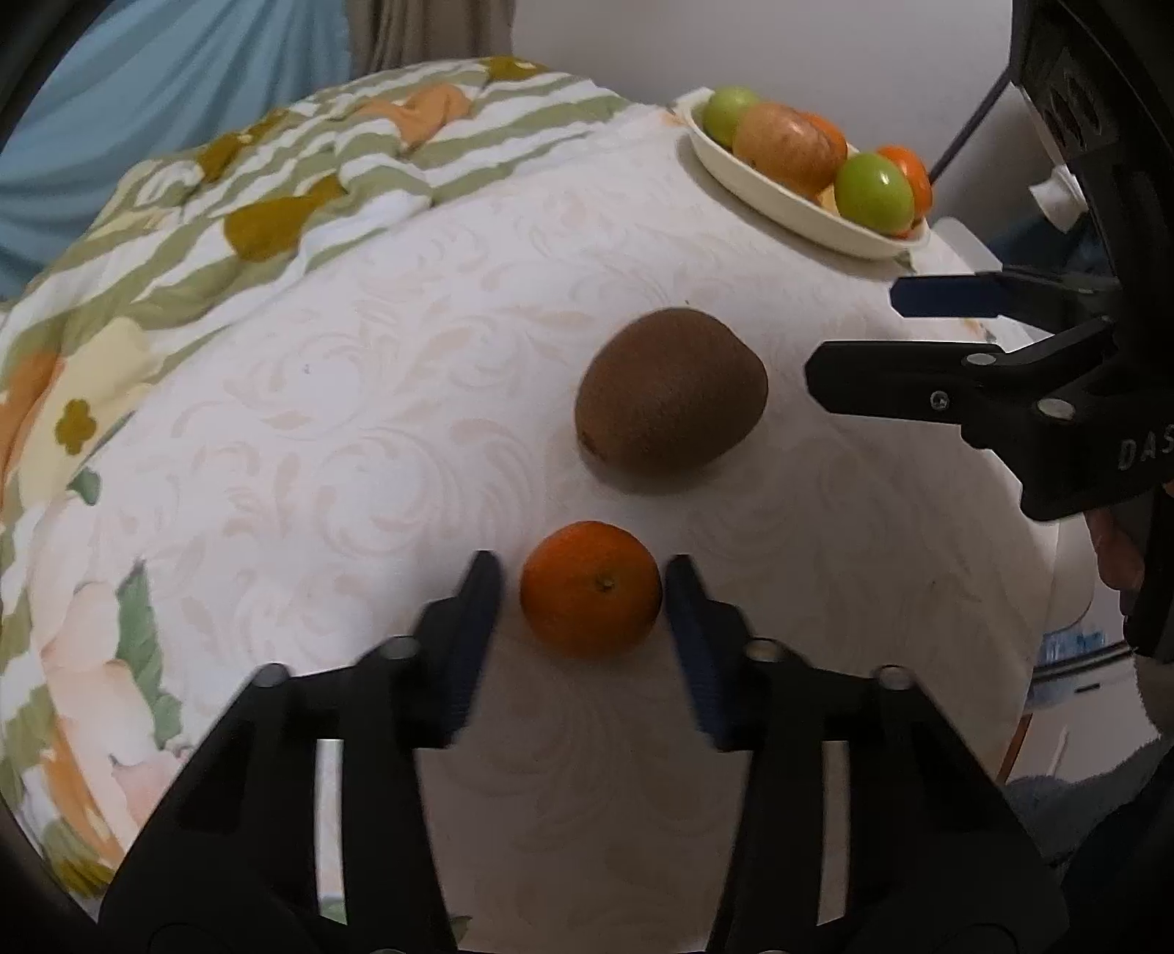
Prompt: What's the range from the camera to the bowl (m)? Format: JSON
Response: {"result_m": 0.208}

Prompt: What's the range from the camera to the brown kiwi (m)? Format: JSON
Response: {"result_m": 0.124}

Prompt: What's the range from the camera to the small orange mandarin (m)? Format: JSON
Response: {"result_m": 0.102}

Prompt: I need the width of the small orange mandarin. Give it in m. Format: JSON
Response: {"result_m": 0.035}

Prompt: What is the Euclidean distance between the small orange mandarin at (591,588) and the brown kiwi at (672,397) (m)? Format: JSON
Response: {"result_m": 0.056}

